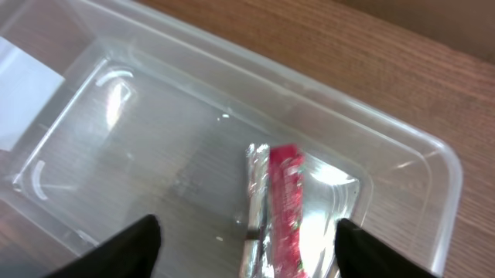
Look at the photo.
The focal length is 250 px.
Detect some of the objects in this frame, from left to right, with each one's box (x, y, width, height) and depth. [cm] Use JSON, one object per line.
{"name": "clear plastic container", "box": [0, 0, 462, 277], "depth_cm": 25.7}
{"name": "red snack packet", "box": [269, 144, 40, 134], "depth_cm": 19.5}

